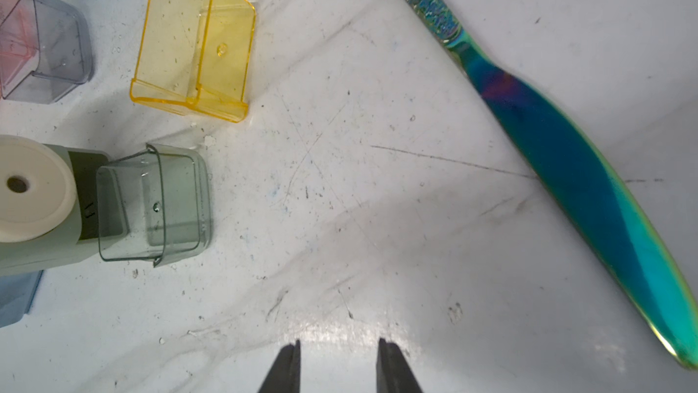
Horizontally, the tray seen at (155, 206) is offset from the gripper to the left.
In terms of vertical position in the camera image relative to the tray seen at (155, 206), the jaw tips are further down.
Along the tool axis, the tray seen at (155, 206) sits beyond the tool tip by 8.3cm.
